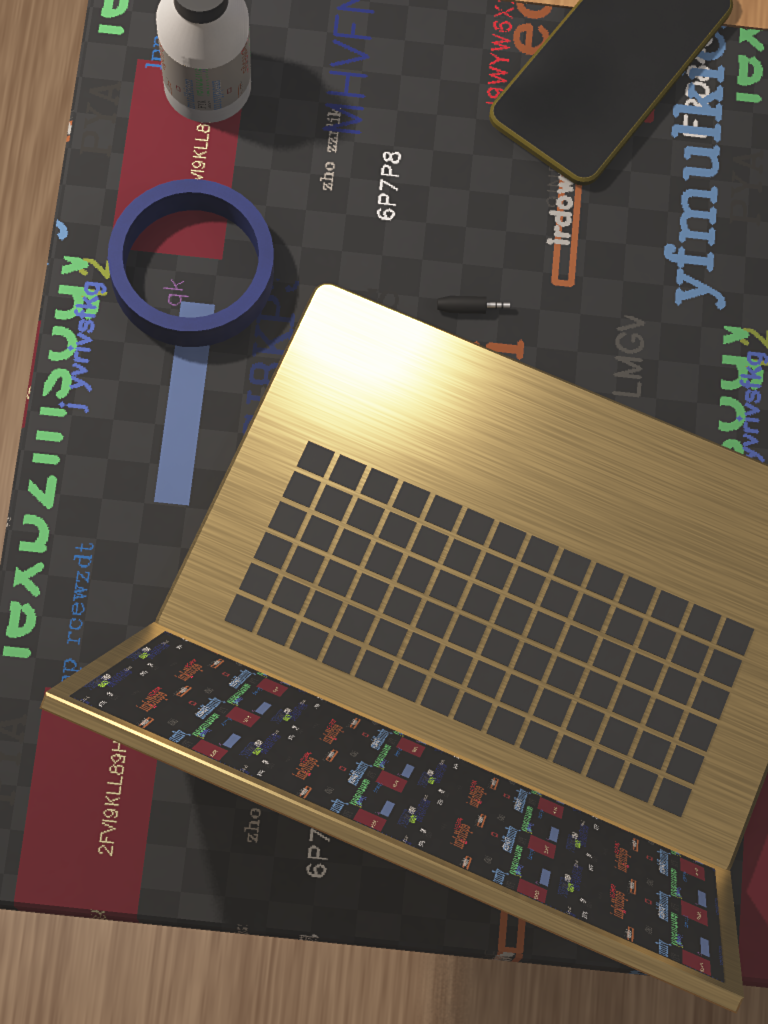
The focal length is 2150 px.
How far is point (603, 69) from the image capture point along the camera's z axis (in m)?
1.257

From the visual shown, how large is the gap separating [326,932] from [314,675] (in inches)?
5.29

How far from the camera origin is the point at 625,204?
1244 millimetres

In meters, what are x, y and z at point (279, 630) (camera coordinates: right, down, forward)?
(-0.056, 0.063, 1.148)

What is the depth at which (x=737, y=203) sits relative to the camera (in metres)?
1.247

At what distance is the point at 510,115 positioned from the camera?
4.088 feet

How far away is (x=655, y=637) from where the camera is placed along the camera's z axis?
1.155 meters

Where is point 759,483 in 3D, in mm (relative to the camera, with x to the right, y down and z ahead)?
(207, -16, 1185)

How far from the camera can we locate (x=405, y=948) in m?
1.128

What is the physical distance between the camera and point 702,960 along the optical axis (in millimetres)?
948

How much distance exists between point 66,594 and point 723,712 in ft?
1.177

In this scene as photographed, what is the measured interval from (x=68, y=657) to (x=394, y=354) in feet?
0.805

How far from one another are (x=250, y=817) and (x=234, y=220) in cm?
34.1

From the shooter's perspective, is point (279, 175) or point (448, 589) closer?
point (448, 589)

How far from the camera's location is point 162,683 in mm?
1036

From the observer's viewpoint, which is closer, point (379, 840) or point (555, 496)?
point (379, 840)

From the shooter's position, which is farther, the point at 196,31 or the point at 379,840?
the point at 196,31

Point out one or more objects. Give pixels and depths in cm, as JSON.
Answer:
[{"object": "laptop", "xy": [474, 638], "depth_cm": 115.1}]
